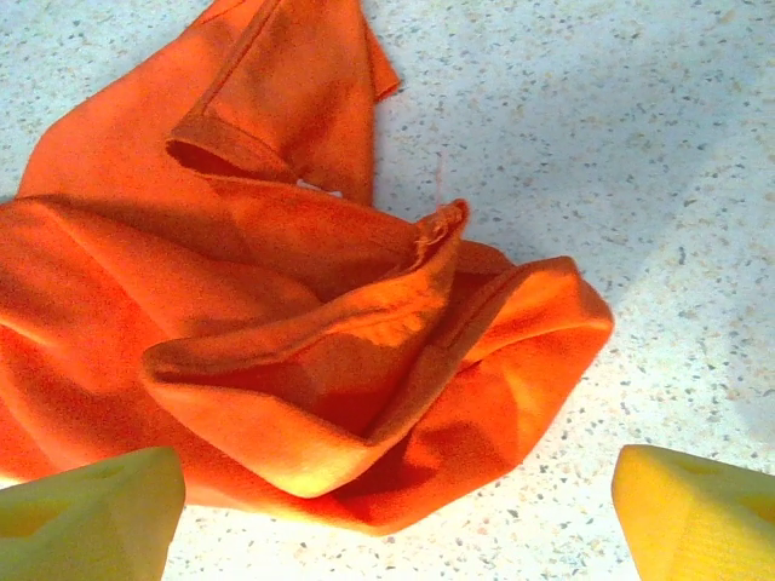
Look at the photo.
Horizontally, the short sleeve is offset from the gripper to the left.
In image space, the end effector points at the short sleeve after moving up.
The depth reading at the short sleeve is 8 inches.
